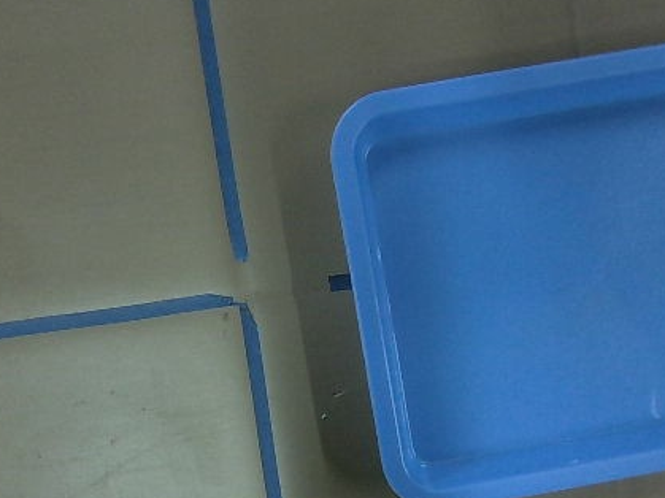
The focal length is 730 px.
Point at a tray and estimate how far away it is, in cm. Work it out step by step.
Location: (584, 267)
Endpoints: (566, 63), (635, 476)
Size in the image = √((635 − 566)² + (476 − 63)²) = 419 px
Actual size ≈ 26.7 cm
Distance = focal length × actual size / size in the image = 730 × 26.7 / 419 = 46.5 cm
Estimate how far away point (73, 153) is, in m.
0.474
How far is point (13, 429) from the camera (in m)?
0.489
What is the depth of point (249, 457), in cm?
49.8
